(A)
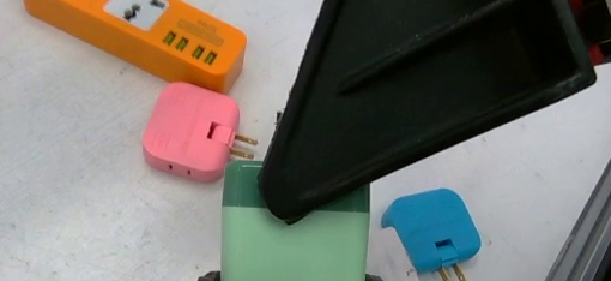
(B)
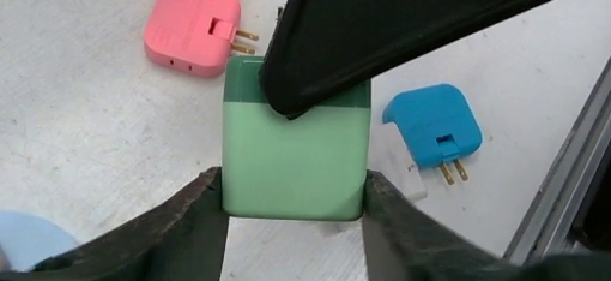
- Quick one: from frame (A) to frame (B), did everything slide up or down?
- up
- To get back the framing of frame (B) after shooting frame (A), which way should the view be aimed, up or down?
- down
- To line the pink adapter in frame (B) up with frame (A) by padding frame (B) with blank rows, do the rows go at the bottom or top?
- top
